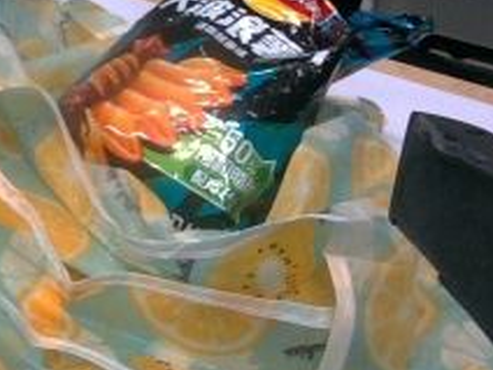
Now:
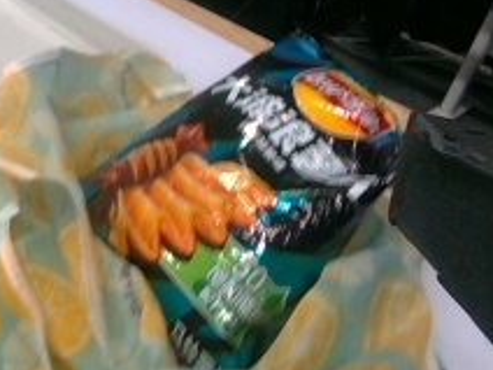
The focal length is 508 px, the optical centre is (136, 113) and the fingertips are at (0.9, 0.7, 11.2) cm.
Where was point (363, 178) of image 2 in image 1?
[319, 51]
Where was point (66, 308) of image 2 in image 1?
[56, 221]
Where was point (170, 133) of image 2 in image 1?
[127, 49]
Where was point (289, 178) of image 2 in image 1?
[253, 61]
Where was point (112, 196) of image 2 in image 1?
[80, 117]
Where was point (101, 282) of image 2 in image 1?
[92, 183]
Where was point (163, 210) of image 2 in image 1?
[137, 114]
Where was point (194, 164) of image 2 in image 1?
[159, 67]
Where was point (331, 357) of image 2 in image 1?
[330, 197]
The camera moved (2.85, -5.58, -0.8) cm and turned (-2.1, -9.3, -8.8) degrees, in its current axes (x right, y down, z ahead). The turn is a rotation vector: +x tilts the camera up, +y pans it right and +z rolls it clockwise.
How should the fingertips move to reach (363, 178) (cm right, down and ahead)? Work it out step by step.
In image 1: (319, 51)
Lens distortion: small
Without the rotation = (319, 51) rotated by (2.1, 9.3, 8.8) degrees = (429, 64)
Disparity in y = 64 - 178 = -114 px
Pixels from centre = 64 - 113 = -49 px
Depth = (focal length × move down - pixels from centre × move ahead) / disparity = (508 × (-5.58) - (-49) × (-0.8)) / (-114) = (-2834.64 - 39.2) / (-114) = -2873.84 / (-114) = 25.2 cm
Right of the camera = (x - centre x) × depth / focal length = (363 - 136) × 25.2 / 508 = 11.3 cm
Down from the camera = (y - centre y) × depth / focal length = (178 - 113) × 25.2 / 508 = 3.2 cm
From the fingertips = (right, down, depth) - fingertips = (11.3, 3.2, 25.2) - (0.9, 0.7, 11.2) = (10.4, 2.5, 14.0) cm
Between the fingers? no
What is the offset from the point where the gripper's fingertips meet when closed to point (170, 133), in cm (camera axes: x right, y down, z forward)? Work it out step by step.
In image 1: (127, 49)
Lens distortion: small
Without the rotation = (127, 49) rotated by (2.1, 9.3, 8.8) degrees = (221, 35)
Disparity in y = 35 - 133 = -98 px
Pixels from centre = 35 - 113 = -78 px
Depth = (focal length × move down - pixels from centre × move ahead) / disparity = (508 × (-5.58) - (-78) × (-0.8)) / (-98) = (-2834.64 - 62.4) / (-98) = -2897.04 / (-98) = 29.6 cm
Right of the camera = (x - centre x) × depth / focal length = (170 - 136) × 29.6 / 508 = 2.0 cm
Down from the camera = (y - centre y) × depth / focal length = (133 - 113) × 29.6 / 508 = 1.2 cm
From the fingertips = (right, down, depth) - fingertips = (2.0, 1.2, 29.6) - (0.9, 0.7, 11.2) = (1.1, 0.5, 18.4) cm
Between the fingers? no
